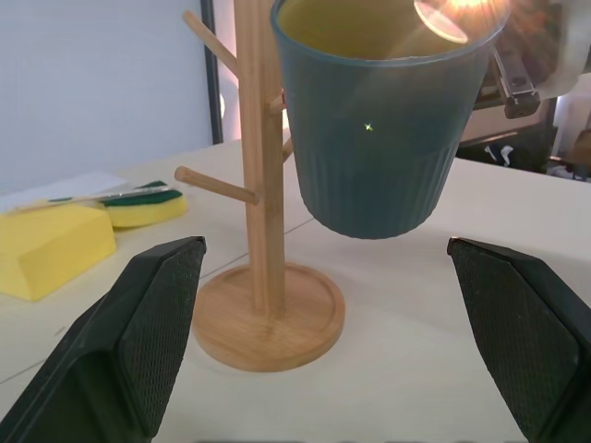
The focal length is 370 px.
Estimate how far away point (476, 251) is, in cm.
8.8
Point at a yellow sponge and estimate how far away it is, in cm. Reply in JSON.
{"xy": [50, 245], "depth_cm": 32.9}
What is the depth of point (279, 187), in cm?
25.4
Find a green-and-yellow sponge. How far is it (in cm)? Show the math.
Position in the image: (138, 211)
Endpoints: (144, 196), (148, 224)
Size in pixels = √((148 − 144)² + (224 − 196)²) = 28 px
Physical size ≈ 3.5 cm
Distance from the camera = focal length × physical size ÷ size in pixels = 370 × 3.5 ÷ 28 = 46.2 cm
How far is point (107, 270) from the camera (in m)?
0.368
